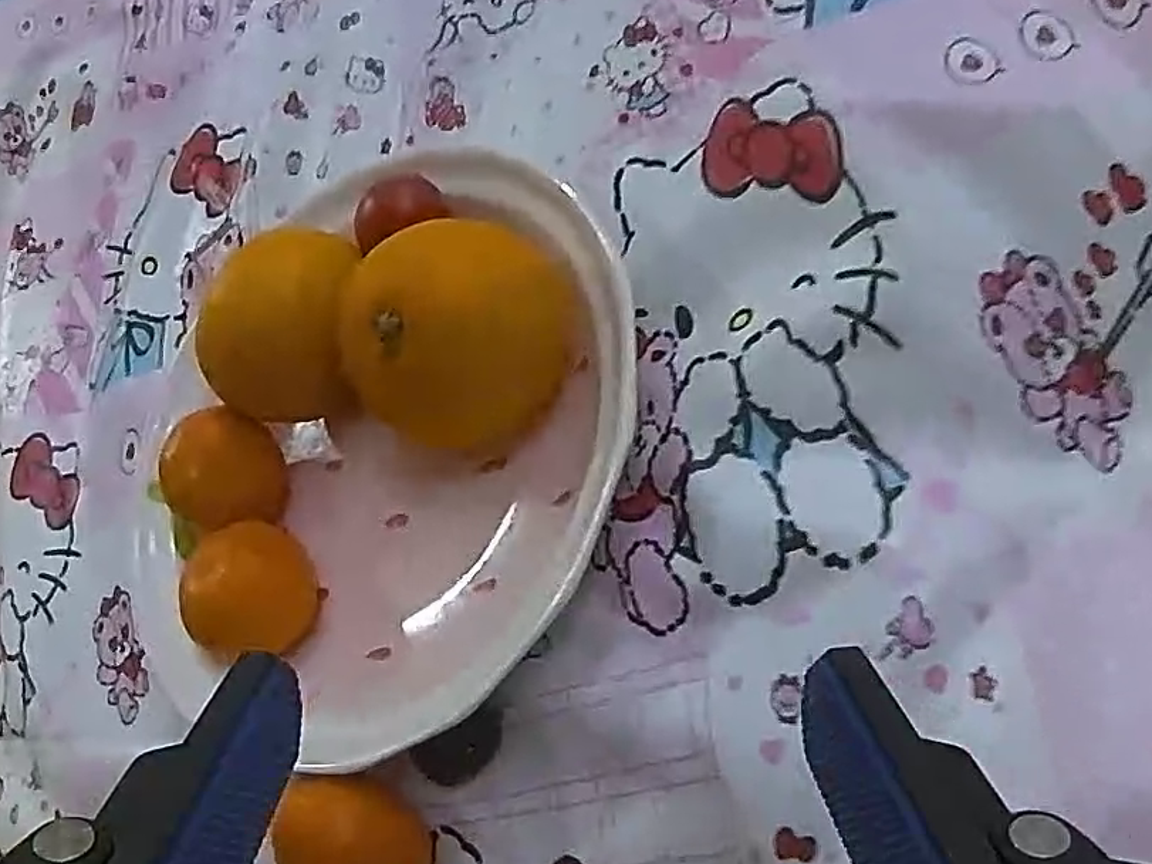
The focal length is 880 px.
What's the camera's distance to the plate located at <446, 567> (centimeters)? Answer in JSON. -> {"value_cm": 24.5}
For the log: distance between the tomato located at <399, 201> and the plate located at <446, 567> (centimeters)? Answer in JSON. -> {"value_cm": 11.3}
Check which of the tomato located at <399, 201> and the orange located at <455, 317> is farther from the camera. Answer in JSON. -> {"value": "tomato"}
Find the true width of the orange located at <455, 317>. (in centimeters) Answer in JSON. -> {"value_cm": 6.3}
